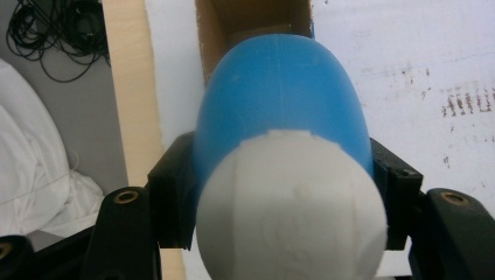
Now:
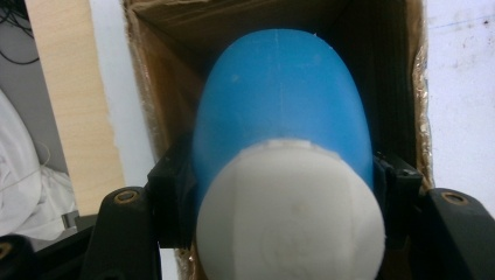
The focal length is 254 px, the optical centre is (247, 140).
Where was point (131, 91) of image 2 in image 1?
[175, 108]
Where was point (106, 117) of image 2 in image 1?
[156, 125]
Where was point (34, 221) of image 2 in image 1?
[59, 219]
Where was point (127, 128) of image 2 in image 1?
[171, 133]
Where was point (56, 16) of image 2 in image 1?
[128, 57]
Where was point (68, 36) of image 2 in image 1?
[135, 70]
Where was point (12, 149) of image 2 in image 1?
[47, 154]
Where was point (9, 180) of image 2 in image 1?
[43, 181]
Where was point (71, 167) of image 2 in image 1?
[128, 159]
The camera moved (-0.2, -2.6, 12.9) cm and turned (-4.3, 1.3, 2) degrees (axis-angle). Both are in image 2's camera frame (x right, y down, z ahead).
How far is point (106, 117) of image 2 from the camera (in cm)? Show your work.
Match in image 1: (156, 125)
Lens distortion: small
With the camera's turn undone = (156, 125) rotated by (4.3, -1.3, -2) degrees = (148, 109)
Disparity in x = 148 - 106 = 42 px
Pixels from centre = 148 - 247 = -99 px
Depth = (focal length · move right - pixels from centre · move ahead) / disparity = (254 · (-0.2) - (-99) · 12.9) / 42 = (-50.8 - (-1277.1)) / 42 = 1226.3 / 42 = 29.2 cm
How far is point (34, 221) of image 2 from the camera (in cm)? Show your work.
Match in image 1: (59, 219)
Lens distortion: small
With the camera's turn undone = (59, 219) rotated by (4.3, -1.3, -2) degrees = (57, 206)
Disparity in x = 57 - 34 = 23 px
Pixels from centre = 57 - 247 = -190 px
Depth = (focal length · move right - pixels from centre · move ahead) / disparity = (254 · (-0.2) - (-190) · 12.9) / 23 = (-50.8 - (-2451)) / 23 = 2400.2 / 23 = 104.4 cm
